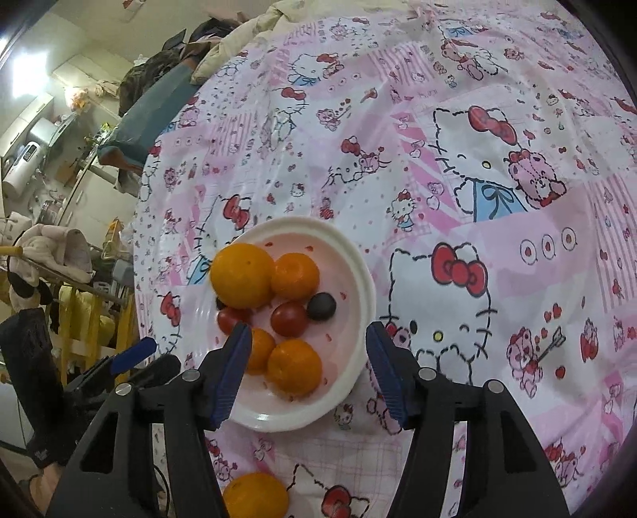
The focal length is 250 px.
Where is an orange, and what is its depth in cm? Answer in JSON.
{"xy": [242, 270], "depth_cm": 21.1}
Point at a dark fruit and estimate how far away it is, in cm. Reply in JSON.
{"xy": [321, 306], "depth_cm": 19.8}
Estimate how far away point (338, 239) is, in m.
0.205
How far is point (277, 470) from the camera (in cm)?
17.0
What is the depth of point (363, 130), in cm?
24.0
